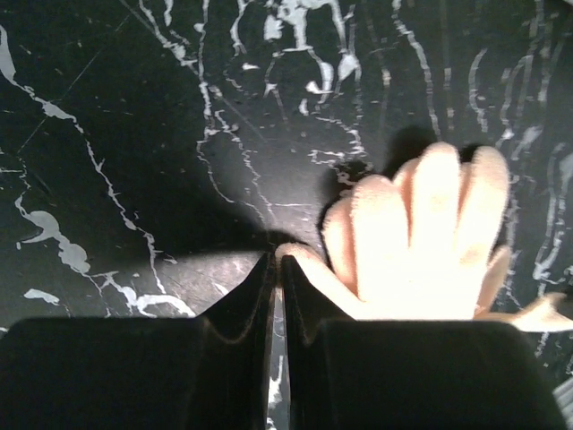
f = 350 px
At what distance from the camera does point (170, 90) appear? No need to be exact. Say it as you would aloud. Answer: Twelve centimetres
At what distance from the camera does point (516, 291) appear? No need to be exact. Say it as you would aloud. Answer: Twenty-five centimetres
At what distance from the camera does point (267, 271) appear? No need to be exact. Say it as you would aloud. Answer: Twelve centimetres
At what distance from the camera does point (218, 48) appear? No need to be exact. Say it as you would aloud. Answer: Twelve centimetres
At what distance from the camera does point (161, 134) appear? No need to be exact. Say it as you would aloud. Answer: Twelve centimetres
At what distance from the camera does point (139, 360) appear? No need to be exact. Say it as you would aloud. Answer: Three centimetres
